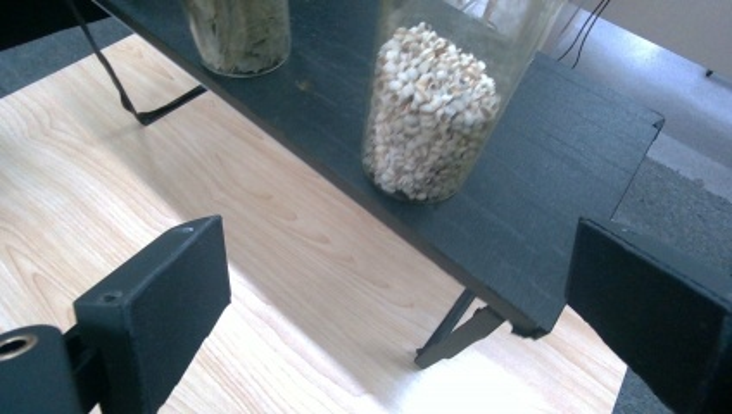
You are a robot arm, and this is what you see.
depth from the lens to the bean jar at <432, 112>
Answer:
0.174 m
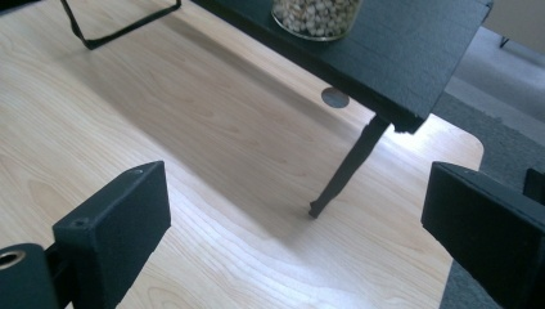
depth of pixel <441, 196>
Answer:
0.085 m
